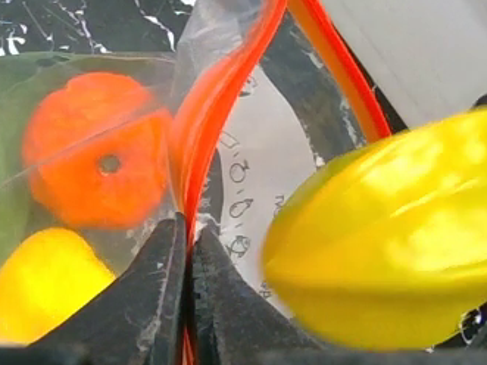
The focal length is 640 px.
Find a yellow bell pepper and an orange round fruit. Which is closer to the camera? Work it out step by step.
Yellow bell pepper: pixel (461, 211), depth ≈ 13.9 cm
Orange round fruit: pixel (109, 175), depth ≈ 27.5 cm
Compare the depths: 13.9 < 27.5
Answer: yellow bell pepper
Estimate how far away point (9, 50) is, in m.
0.375
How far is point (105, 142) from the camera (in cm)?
27.5
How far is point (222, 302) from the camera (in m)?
0.096
